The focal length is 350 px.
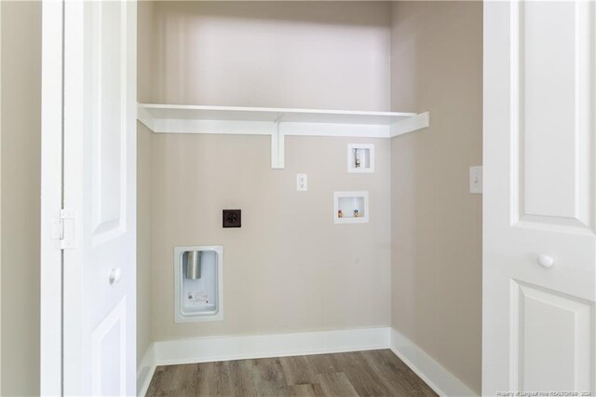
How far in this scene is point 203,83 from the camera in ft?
7.11

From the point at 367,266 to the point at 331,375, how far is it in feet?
2.35

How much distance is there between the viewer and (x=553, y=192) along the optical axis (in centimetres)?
85

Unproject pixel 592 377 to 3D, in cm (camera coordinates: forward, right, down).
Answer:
(78, 65, 40)

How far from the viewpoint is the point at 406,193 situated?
2205 mm

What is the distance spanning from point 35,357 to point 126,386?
317 mm

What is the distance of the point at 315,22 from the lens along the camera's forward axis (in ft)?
7.54

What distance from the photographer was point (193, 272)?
2.18 meters

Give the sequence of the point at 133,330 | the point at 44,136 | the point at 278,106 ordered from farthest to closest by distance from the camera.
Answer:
the point at 278,106
the point at 133,330
the point at 44,136

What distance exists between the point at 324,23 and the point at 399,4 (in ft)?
1.63

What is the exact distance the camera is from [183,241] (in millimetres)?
2154

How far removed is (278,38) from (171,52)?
26.3 inches

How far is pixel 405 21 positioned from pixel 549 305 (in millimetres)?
1915

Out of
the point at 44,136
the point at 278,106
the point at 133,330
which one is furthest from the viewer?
the point at 278,106

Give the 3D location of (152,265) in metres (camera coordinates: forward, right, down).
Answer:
(2.12, -0.88, 0.40)

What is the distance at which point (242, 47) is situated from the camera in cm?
221

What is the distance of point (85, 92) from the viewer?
727 millimetres

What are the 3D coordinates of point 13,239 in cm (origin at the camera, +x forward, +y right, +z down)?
(72, -58, 8)

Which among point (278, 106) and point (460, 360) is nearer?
point (460, 360)

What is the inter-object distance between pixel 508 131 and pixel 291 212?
1.48 m

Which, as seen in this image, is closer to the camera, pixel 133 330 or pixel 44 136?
pixel 44 136

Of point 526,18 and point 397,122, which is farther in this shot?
point 397,122

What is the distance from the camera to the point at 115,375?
95cm
